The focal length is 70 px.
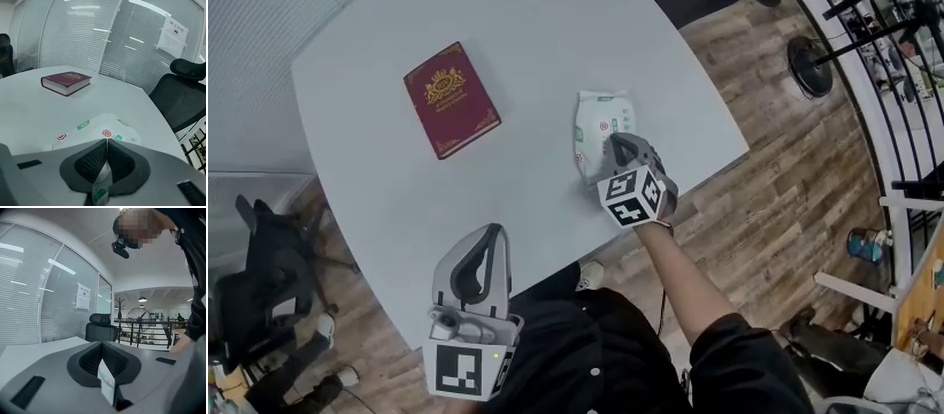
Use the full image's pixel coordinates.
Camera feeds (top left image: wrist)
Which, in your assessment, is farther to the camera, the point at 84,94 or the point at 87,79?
the point at 87,79

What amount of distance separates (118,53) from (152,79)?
1.542 feet

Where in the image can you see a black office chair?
[186,95]

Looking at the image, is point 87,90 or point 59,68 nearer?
point 87,90

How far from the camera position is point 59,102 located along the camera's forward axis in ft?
0.773

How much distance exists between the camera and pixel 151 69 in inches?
26.54

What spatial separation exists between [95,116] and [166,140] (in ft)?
0.839

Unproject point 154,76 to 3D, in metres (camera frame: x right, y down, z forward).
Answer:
(0.574, -0.303, 0.695)

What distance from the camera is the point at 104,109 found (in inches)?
10.35

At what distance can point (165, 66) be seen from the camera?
0.608 m

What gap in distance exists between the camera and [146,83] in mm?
756

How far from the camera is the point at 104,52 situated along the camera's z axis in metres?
0.723

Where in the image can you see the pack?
(97,127)

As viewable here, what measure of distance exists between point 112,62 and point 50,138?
0.846 m

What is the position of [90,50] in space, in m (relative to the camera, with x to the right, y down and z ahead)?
(-0.150, -0.595, 0.746)

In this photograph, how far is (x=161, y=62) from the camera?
0.607 m

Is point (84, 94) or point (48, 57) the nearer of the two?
point (84, 94)

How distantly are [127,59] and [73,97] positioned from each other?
28.27 inches

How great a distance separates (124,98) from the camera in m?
0.393
